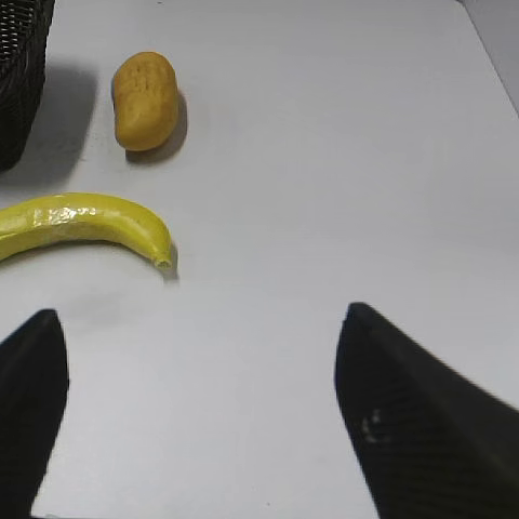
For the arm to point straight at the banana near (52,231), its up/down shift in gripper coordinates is 9 centimetres down.
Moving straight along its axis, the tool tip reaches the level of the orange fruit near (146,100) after 40 centimetres.
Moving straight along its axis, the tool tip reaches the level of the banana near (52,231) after 29 centimetres.
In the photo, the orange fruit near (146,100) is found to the left of the gripper.
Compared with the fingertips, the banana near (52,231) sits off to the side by 12 centimetres to the left.
